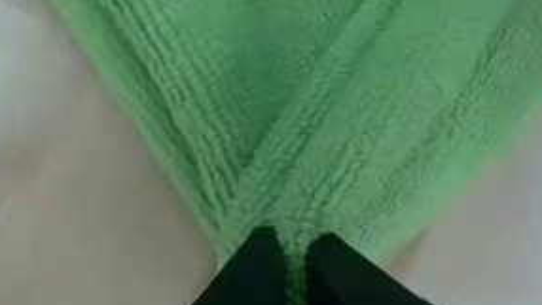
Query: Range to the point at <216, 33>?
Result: 0.145 m
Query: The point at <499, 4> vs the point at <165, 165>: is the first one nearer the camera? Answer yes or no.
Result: no
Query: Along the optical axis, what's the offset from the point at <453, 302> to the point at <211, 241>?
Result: -0.025 m
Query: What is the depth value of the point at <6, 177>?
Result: 0.127 m
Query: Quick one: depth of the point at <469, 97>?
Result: 0.158 m
